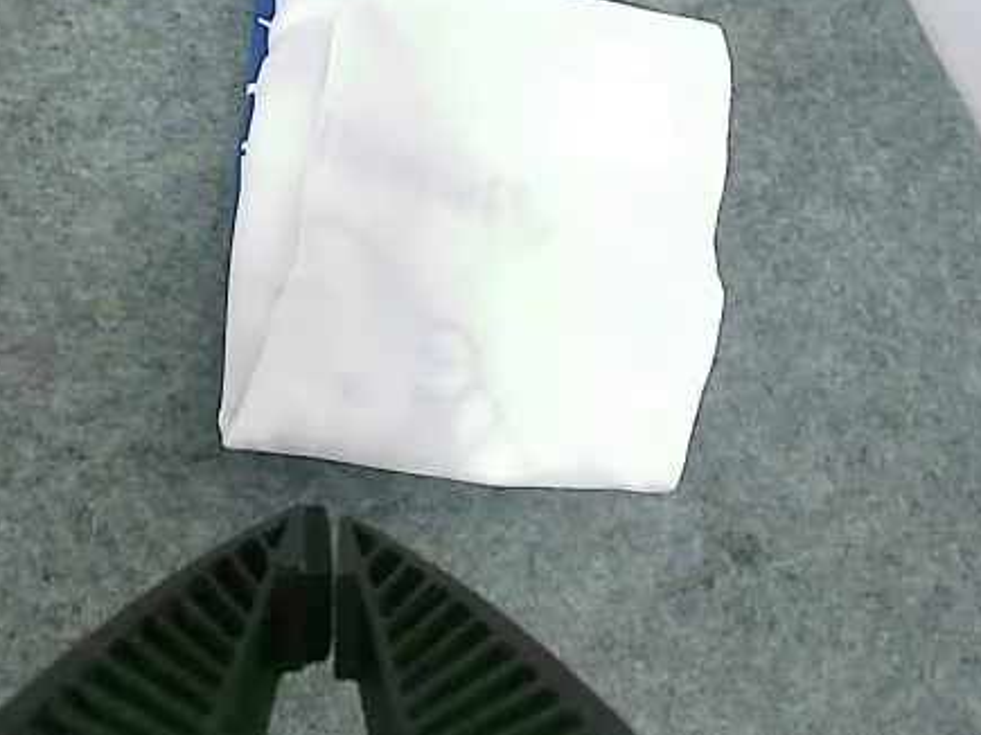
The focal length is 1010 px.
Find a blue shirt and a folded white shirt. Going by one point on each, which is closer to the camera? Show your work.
Blue shirt: at (264, 5), depth ≈ 34.4 cm
Folded white shirt: at (492, 213), depth ≈ 30.4 cm
Comparison: 30.4 < 34.4
Answer: folded white shirt
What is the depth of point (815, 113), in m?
0.402
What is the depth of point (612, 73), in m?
0.319
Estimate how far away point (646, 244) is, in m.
0.315
